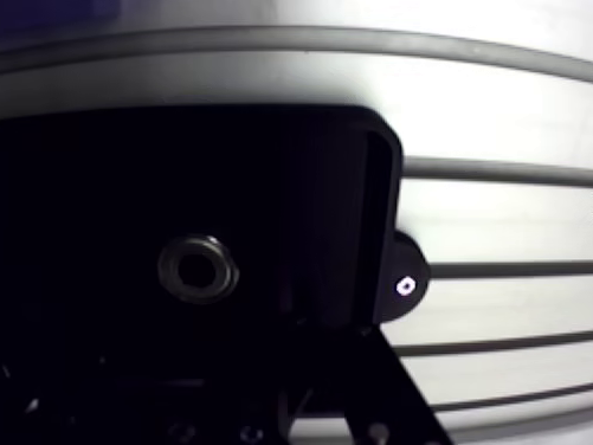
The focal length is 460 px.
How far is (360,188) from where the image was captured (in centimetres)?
17.6

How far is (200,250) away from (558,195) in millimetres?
163

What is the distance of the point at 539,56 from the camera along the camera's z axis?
162 millimetres

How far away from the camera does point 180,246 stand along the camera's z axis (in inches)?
7.02

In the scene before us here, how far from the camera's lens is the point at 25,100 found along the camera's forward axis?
0.528ft

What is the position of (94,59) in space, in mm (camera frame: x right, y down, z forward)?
(-79, -64, 157)

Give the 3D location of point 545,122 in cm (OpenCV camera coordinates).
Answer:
(10.7, -4.4, 17.1)

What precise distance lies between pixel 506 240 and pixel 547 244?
0.025m

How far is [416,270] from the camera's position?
19.1 centimetres

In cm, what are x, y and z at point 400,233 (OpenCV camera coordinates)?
(4.4, 0.5, 19.0)

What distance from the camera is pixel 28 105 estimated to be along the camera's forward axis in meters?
0.162

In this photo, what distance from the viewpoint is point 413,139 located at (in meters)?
0.174

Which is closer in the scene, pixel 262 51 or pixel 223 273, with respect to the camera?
pixel 262 51

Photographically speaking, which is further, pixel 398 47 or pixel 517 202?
pixel 517 202

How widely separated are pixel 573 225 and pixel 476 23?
0.364 ft

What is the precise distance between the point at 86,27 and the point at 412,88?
128 mm

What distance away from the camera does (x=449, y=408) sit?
25.2 cm

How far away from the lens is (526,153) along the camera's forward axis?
0.581ft

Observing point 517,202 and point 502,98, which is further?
point 517,202

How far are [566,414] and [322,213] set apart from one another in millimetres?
247

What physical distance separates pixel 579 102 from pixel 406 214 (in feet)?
0.313
